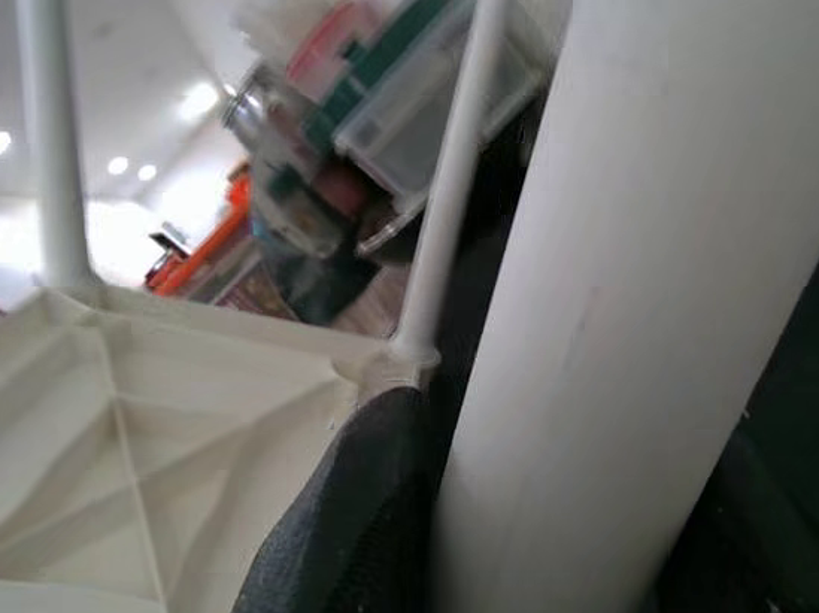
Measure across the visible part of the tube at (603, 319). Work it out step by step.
True span: about 3.0 cm
Edges: (500, 268), (749, 393)
Span in pixels = sqrt((749 - 500)^2 + (393 - 268)^2) = 279 px
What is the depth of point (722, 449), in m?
0.068
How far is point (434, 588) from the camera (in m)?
0.075
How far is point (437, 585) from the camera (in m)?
0.075
